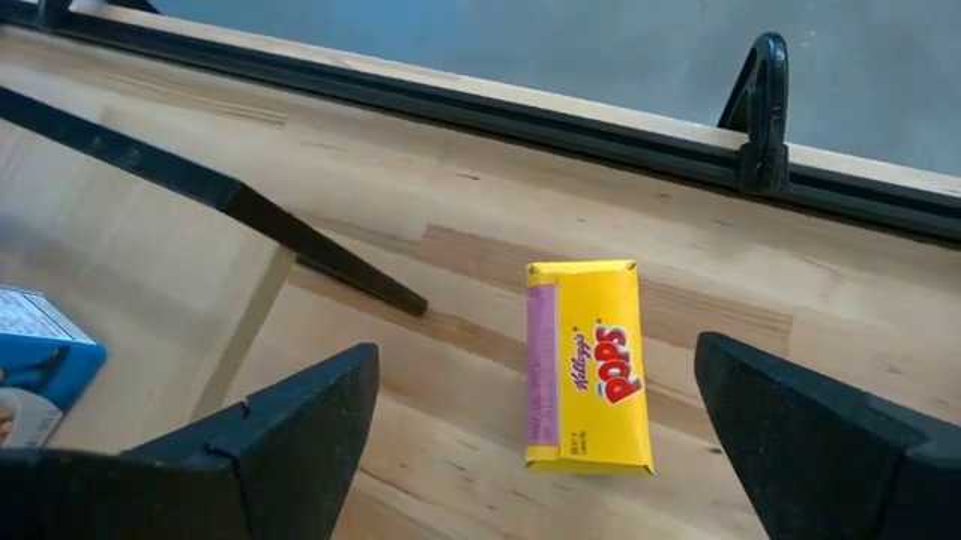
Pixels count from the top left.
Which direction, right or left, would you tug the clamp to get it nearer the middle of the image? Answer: Left.
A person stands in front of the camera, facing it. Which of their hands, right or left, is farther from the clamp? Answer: Right.
